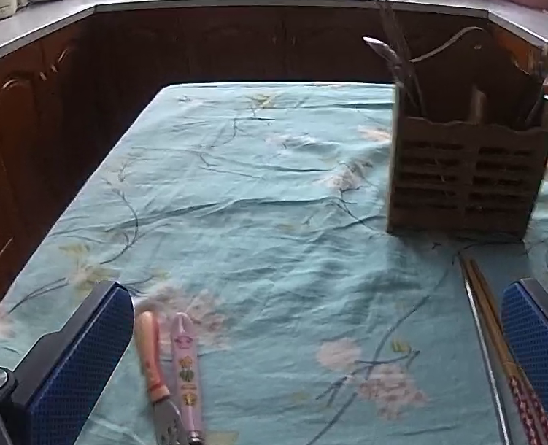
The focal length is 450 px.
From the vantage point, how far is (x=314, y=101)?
0.760m

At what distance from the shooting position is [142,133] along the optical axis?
64.7 cm

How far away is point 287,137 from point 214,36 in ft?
3.024

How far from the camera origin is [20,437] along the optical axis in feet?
0.230

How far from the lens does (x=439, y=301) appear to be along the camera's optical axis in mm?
358

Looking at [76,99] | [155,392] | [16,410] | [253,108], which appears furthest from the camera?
[76,99]

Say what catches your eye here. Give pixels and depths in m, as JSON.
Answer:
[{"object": "pink handle", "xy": [194, 414], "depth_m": 0.274}, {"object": "brown slatted utensil holder", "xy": [471, 166], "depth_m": 0.366}, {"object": "teal floral cloth", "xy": [282, 210], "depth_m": 0.481}, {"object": "orange handle", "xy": [157, 392], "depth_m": 0.286}]

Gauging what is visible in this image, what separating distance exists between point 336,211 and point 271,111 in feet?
0.985

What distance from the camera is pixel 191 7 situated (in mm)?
1354

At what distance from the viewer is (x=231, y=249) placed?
16.87 inches

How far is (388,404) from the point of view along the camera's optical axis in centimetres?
27.8

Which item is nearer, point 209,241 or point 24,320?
point 24,320

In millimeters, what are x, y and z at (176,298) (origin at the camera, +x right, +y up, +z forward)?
(-79, -62, 371)

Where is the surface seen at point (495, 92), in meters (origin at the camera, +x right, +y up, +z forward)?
(0.198, 0.112, 0.370)

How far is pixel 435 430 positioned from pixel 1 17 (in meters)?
1.722

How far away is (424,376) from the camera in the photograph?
29.5 cm

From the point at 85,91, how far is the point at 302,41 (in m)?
0.697

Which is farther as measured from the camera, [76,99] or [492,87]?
[76,99]
